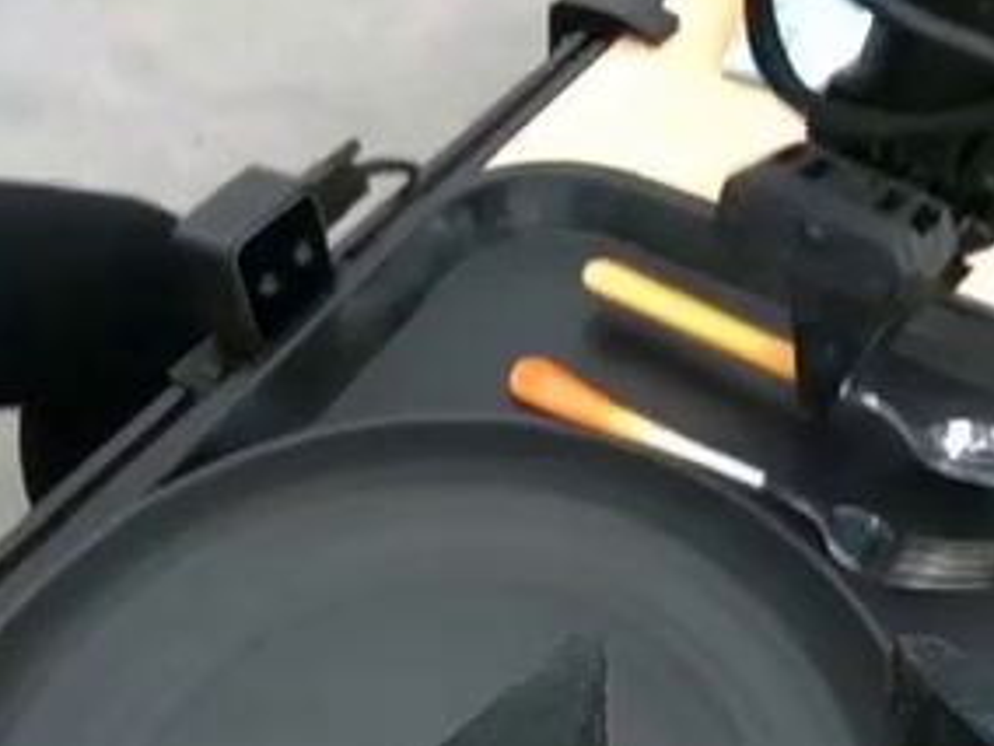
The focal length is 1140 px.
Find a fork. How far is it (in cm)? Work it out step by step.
Location: (911, 562)
Endpoints: (508, 388), (992, 583)
Size in the image = √((992 - 508)² + (583 - 388)²) = 522 px
True size ≈ 17.3 cm
Depth = focal length × true size / size in the image = 1140 × 17.3 / 522 = 37.8 cm
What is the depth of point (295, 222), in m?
0.39
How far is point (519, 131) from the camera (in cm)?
49.4
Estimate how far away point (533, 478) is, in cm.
35.2
